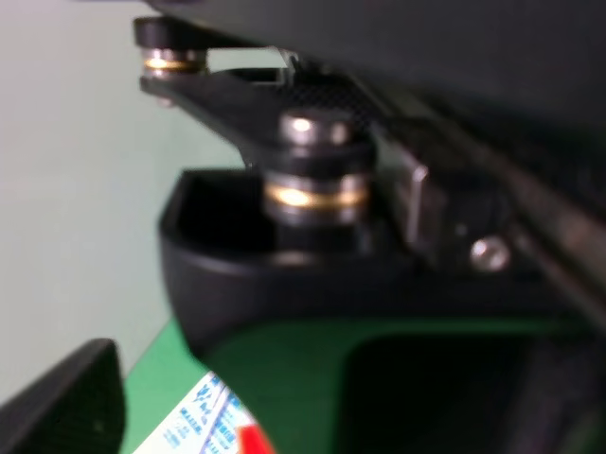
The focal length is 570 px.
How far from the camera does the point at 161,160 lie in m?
0.453

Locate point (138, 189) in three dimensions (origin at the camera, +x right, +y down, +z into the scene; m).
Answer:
(-0.131, -0.032, 0.448)

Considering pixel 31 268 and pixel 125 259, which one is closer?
pixel 31 268

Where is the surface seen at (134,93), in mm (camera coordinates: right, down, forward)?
(-125, -100, 419)

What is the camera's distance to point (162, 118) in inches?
17.40

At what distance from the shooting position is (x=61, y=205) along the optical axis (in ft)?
1.341

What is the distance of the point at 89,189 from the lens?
41.9 centimetres

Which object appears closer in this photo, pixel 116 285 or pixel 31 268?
pixel 31 268

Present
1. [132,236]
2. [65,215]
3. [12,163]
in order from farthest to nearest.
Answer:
[132,236]
[65,215]
[12,163]

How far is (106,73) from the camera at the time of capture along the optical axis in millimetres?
400

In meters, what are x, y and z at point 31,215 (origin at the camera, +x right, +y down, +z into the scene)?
(-0.189, -0.011, 0.397)

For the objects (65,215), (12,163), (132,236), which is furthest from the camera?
(132,236)

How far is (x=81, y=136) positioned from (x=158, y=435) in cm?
21.1

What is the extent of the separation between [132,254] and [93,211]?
5.2cm

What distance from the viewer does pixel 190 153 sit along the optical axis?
1.547 ft

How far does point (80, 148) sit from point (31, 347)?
15.1cm

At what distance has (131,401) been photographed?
0.468m

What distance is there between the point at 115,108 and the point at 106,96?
0.010 metres

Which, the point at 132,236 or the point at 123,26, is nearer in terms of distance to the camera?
the point at 123,26

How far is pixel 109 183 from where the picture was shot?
1.405 ft

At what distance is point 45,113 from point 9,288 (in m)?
0.124

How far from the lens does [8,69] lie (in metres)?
0.359

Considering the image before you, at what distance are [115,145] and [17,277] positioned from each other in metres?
0.115
